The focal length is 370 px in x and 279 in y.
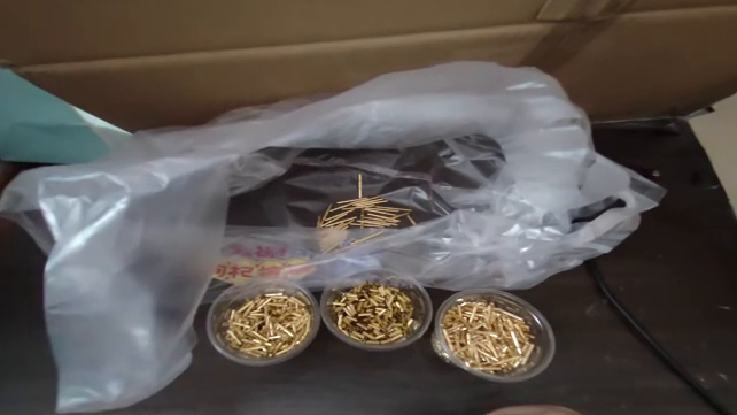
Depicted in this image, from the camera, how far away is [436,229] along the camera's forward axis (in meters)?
0.296

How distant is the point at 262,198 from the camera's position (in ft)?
1.087

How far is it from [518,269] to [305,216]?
176 millimetres

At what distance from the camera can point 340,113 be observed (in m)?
0.121

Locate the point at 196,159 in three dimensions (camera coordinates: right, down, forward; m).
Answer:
(-0.053, -0.020, 0.111)

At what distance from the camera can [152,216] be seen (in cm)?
10.9

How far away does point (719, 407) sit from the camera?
25.8 cm

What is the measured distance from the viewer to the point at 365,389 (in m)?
0.232

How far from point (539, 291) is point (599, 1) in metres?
0.251

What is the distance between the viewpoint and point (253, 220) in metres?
0.334

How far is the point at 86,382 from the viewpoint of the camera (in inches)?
4.48

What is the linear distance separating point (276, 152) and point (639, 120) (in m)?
0.416

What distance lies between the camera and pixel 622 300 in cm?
30.2

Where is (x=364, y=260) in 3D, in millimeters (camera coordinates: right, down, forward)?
(-4, 52, 273)

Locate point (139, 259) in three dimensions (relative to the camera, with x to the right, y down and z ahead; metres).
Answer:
(-0.073, 0.022, 0.110)
